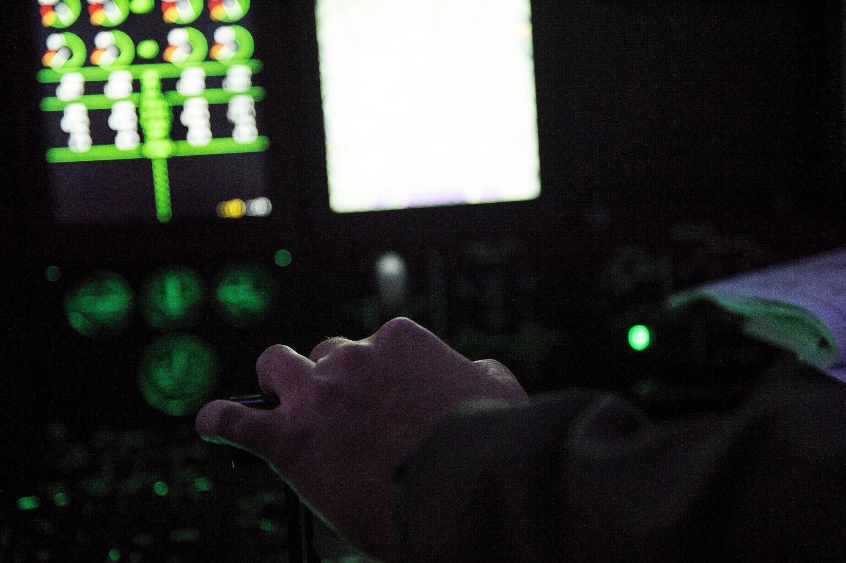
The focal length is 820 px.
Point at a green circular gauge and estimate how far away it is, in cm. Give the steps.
Location: (177, 374)
Opposite edges: (156, 409), (198, 337)
Span in the image = √((198 - 156)² + (409 - 337)²) = 83 px
True span ≈ 5.4 cm
Distance = focal length × true span / span in the image = 820 × 5.4 / 83 = 53.3 cm
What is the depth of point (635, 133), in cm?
60.2
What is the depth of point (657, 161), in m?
0.604
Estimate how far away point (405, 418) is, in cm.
24.4
